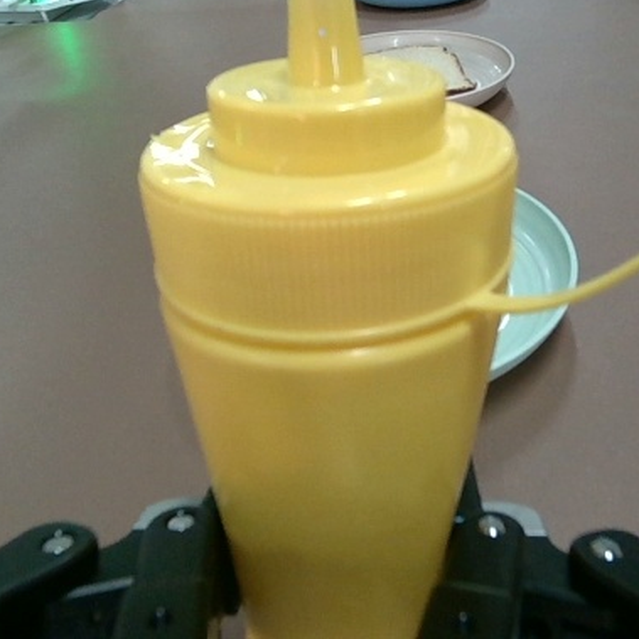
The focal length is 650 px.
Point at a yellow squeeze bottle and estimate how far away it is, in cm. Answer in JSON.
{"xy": [331, 209], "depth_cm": 7.4}
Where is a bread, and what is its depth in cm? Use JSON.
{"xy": [461, 83], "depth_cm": 55.5}
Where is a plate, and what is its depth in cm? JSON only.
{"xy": [484, 58], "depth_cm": 61.4}
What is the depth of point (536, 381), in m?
0.29
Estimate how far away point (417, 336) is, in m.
0.08
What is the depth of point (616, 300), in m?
0.34
